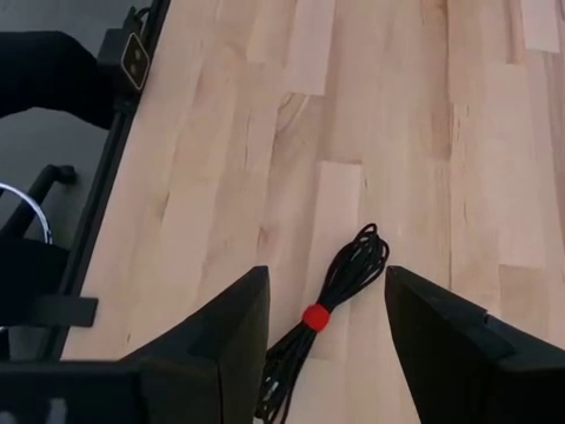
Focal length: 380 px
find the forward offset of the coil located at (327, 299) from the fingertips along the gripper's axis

~18.0 centimetres

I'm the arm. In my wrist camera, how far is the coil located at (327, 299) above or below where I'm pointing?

12.4 centimetres down

